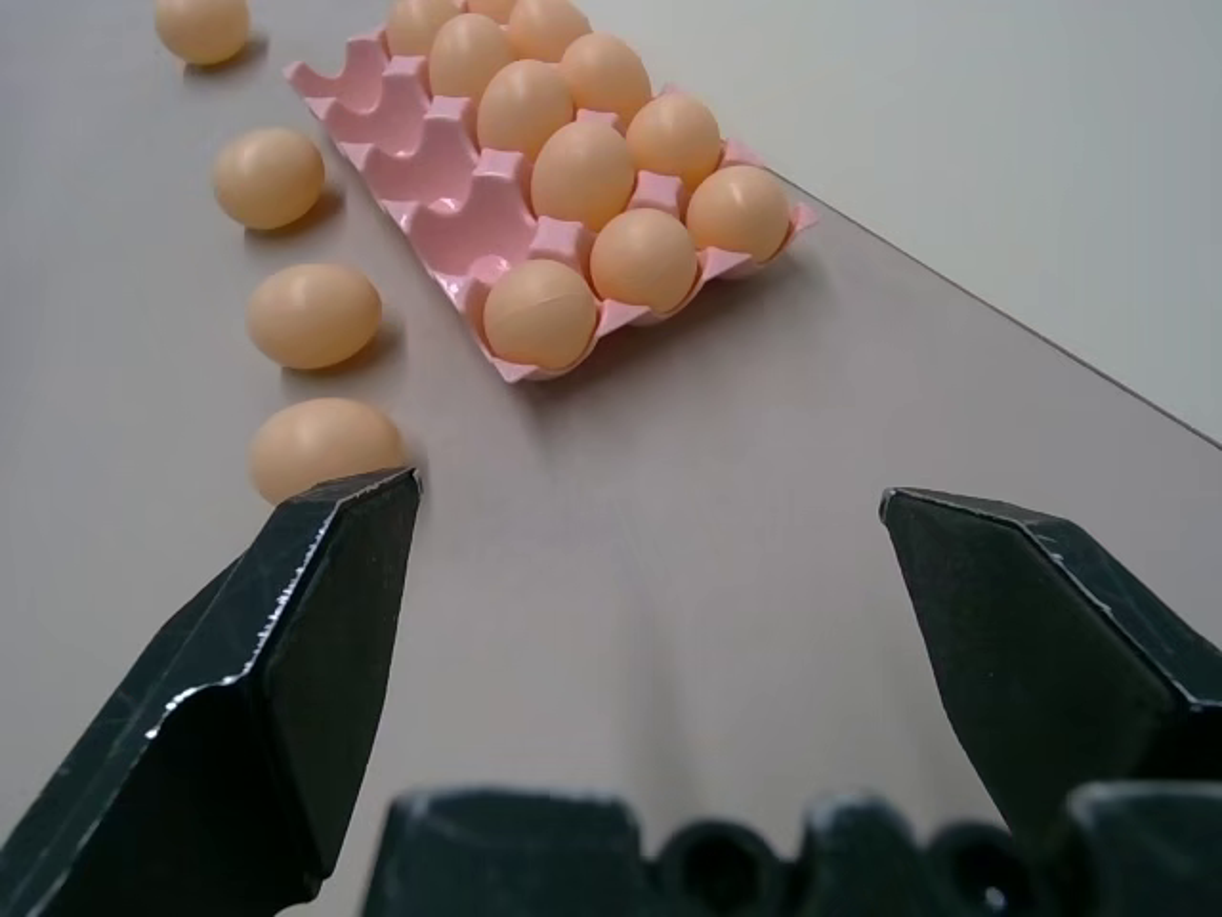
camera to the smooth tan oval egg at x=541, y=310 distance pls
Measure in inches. 9.7 inches, roughly.
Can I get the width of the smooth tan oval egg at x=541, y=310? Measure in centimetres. I'd put it at 3.8 centimetres.
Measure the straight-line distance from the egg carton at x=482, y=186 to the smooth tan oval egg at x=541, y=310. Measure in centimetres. roughly 7.7 centimetres
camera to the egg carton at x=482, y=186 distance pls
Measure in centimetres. Somewhere near 29.1 centimetres.
